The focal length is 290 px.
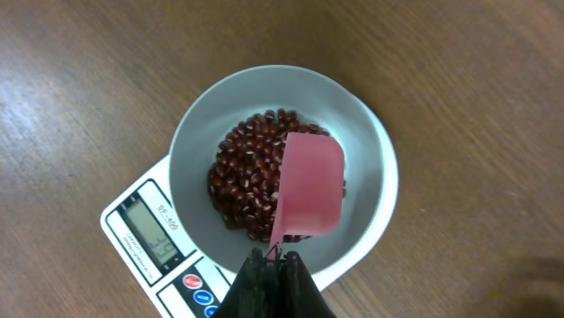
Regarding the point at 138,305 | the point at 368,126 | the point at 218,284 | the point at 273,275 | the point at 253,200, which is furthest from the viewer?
the point at 138,305

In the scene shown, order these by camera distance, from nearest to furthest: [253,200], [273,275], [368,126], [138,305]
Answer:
1. [273,275]
2. [368,126]
3. [253,200]
4. [138,305]

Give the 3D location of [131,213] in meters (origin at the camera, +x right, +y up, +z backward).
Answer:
(-0.120, -0.043, -0.231)

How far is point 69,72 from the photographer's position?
0.266 metres

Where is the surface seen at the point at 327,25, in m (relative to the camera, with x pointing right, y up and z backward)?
(0.041, 0.118, -0.259)

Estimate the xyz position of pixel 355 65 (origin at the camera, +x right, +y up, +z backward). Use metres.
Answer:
(0.064, 0.081, -0.254)

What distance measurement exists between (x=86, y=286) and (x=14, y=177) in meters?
0.120

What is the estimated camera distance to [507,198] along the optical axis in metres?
0.236

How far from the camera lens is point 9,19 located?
0.275 meters

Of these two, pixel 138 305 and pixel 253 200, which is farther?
pixel 138 305

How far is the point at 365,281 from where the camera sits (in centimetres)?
23.4

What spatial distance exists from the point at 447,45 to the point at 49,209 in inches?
14.87

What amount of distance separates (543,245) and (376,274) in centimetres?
13.4

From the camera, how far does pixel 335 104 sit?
18.0 centimetres

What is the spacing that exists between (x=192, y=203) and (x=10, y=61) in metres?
0.252

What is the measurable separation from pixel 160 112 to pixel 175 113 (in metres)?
0.014

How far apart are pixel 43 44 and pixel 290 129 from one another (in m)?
0.256

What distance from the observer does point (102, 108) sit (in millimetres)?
261

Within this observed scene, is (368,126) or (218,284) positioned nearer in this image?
(368,126)

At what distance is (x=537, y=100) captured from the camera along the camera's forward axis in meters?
0.244

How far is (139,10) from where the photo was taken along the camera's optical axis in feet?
0.884

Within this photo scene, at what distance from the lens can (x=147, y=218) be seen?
9.02 inches

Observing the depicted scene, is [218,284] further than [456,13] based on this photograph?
No
